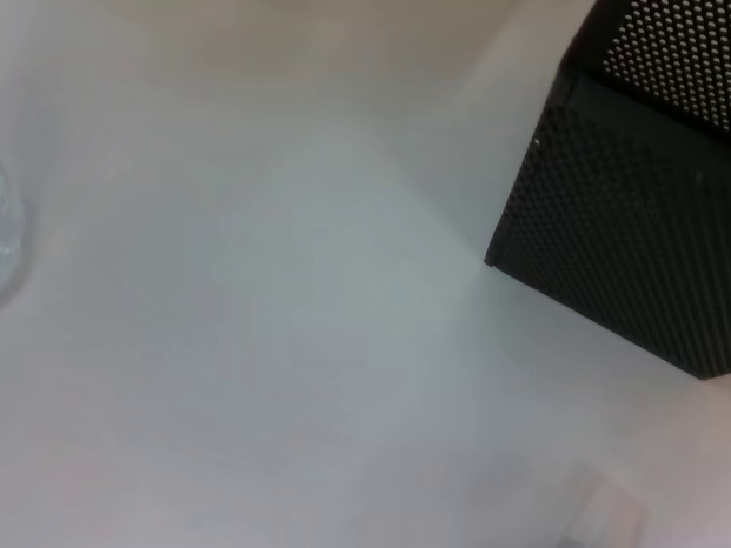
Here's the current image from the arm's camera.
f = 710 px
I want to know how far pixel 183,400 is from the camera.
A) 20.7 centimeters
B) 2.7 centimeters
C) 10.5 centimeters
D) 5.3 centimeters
A)
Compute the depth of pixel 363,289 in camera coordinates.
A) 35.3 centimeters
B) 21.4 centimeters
B)
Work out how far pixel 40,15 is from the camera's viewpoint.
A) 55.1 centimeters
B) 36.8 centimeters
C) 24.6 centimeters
C)
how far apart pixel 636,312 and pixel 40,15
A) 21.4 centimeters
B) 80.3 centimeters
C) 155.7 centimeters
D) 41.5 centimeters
A)
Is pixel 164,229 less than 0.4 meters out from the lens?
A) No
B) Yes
B)
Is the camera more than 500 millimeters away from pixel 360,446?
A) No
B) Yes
A)
